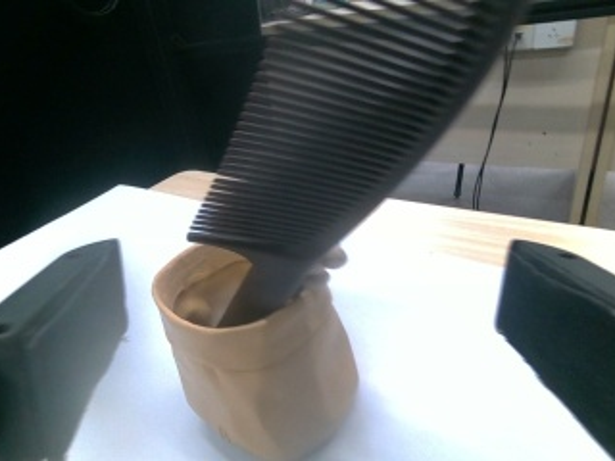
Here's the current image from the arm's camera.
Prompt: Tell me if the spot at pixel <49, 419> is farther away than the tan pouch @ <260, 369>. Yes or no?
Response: no

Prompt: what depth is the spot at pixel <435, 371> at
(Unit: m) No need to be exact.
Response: about 0.21 meters

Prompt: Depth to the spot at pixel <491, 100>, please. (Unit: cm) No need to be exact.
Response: about 126 centimeters

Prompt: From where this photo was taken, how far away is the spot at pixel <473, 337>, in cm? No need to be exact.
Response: about 23 centimeters

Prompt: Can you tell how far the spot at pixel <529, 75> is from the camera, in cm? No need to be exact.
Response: about 118 centimeters

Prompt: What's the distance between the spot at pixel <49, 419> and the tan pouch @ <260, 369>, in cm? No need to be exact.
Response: about 10 centimeters

